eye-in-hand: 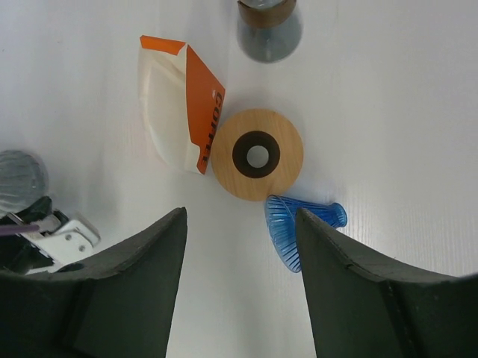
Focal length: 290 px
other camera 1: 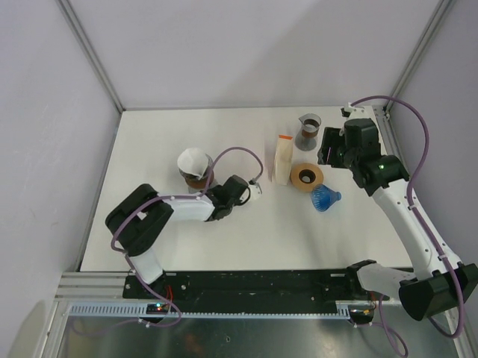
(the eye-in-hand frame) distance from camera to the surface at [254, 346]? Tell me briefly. 0.384 m or so.
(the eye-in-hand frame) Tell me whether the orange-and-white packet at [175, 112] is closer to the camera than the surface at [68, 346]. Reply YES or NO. NO
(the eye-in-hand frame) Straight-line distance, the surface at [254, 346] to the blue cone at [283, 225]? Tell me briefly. I get 0.165 m.
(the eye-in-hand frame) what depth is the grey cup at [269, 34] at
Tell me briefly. 0.353 m from the camera.
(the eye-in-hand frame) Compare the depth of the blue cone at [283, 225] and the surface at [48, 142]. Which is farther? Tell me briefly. My answer is the surface at [48, 142].
